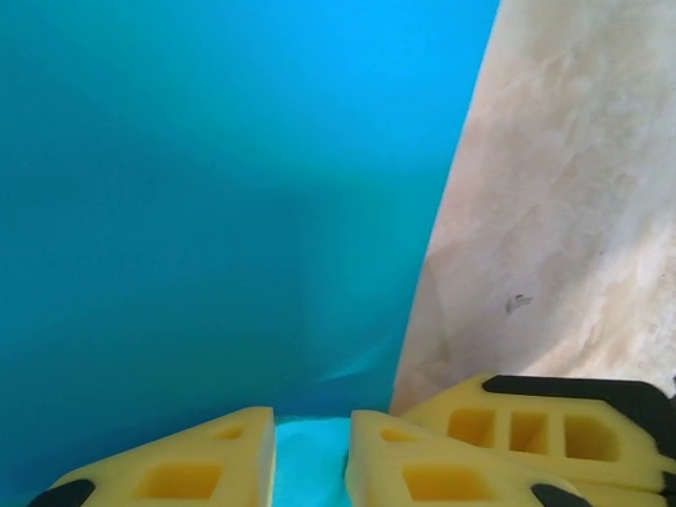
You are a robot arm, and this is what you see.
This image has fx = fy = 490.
Out of pixel x=531, y=25 and the paper @ x=168, y=174, closest to the camera is the paper @ x=168, y=174.
The distance between the lens and pixel x=362, y=210 is 9.8 centimeters.
The scene depth at pixel x=517, y=412 is 10.6 centimeters.
The z-distance from the camera to pixel x=303, y=456 is 10.3 centimeters.
The range from the camera to pixel x=33, y=490 is 6.9 centimeters.
